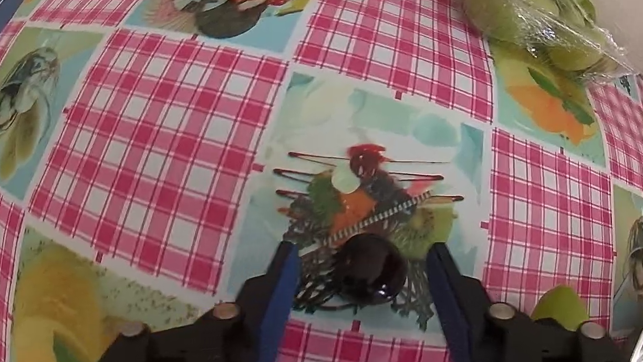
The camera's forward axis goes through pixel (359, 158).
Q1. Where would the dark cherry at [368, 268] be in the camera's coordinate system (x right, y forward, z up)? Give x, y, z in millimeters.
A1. (3, 119, -38)

